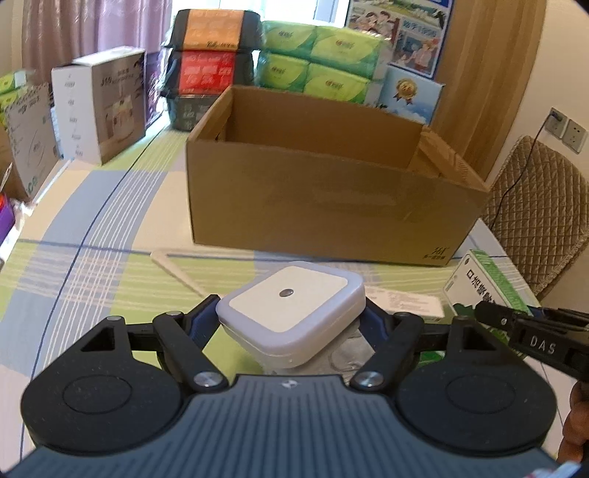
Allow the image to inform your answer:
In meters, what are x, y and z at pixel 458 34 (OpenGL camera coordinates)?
(0.495, 0.592, -0.531)

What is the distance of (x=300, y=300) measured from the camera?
0.12 m

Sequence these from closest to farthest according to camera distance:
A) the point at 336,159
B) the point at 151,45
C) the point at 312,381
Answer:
the point at 312,381 → the point at 336,159 → the point at 151,45

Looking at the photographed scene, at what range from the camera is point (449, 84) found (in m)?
0.61

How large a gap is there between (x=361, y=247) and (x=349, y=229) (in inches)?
1.28

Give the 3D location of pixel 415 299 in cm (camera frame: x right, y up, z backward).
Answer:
(12.0, -6.4, -24.1)

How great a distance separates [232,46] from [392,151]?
33.8 centimetres

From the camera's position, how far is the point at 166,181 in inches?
15.14

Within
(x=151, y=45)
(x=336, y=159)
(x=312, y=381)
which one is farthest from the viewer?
(x=151, y=45)

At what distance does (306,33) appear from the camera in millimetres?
429

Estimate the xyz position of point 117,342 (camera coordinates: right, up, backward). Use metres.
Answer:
(-0.056, -0.035, -0.071)

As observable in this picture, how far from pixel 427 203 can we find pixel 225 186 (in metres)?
0.20

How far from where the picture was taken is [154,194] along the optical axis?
0.36 meters

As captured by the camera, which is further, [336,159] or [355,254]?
[355,254]

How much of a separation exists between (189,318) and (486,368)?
0.11 m

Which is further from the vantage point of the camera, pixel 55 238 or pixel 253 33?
pixel 253 33

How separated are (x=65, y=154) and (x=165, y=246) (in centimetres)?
33.3

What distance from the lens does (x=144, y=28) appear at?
0.97m

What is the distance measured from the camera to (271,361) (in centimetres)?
9.8

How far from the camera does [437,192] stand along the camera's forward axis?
0.24 m

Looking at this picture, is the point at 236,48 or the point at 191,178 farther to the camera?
the point at 236,48

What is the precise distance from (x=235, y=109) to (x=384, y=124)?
237 mm

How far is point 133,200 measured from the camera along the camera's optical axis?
0.34 metres
